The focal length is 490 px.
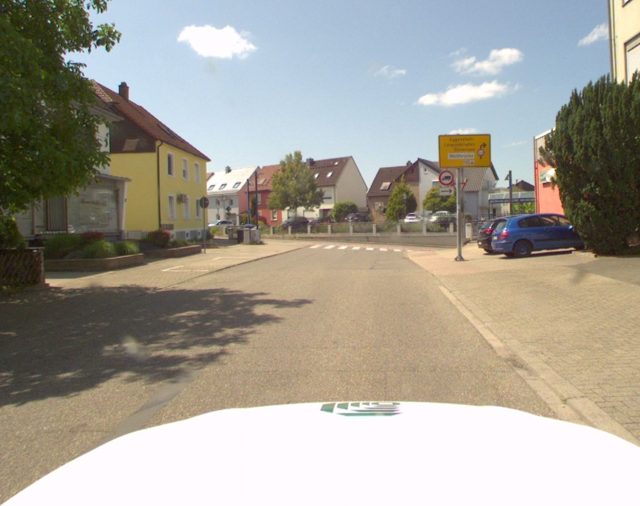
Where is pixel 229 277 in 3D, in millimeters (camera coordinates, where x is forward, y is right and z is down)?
(14620, -2591, 691)

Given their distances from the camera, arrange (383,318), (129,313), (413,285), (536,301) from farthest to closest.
(413,285), (129,313), (536,301), (383,318)

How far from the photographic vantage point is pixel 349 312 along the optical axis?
802cm

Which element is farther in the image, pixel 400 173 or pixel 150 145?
pixel 400 173

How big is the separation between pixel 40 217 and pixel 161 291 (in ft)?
41.4

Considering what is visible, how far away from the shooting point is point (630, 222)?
13.6 m

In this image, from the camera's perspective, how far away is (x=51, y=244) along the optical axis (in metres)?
18.0

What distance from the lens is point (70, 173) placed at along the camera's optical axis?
36.5 feet

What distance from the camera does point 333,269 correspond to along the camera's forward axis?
16263mm

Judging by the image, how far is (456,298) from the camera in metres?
9.19

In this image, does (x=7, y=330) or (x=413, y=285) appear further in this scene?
(x=413, y=285)

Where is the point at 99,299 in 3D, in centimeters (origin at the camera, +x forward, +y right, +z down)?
(1136, -487, 99)

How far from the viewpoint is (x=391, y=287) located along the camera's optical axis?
433 inches

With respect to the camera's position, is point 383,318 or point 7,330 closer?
point 383,318

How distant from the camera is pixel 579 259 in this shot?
1380 cm

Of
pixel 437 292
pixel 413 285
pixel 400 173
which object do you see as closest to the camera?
pixel 437 292

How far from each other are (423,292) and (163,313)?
502 centimetres

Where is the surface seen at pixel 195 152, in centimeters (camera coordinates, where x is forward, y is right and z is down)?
(4161, -1039, -838)

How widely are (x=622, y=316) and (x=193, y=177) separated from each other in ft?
125

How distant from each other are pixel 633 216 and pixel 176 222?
101 ft

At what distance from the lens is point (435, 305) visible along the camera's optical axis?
857 centimetres

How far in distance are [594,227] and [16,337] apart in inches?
556

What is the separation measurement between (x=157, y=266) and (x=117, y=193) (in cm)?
999
